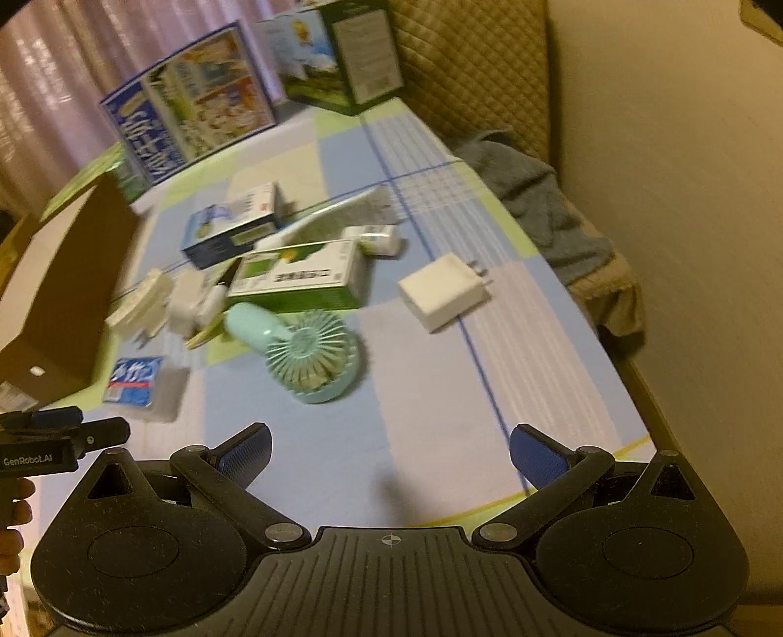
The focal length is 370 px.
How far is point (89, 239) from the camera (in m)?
0.372
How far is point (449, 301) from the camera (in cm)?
26.3
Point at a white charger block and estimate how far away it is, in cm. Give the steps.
Pixel: (444, 288)
Endpoints: (427, 265), (458, 315)
Apparent span = sqrt((458 - 427)**2 + (315 - 265)**2) = 59 px
Real span ~ 4.5 cm
Depth = focal length * real span / apparent span = 370 * 4.5 / 59 = 28.2 cm
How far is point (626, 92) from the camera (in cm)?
51.2
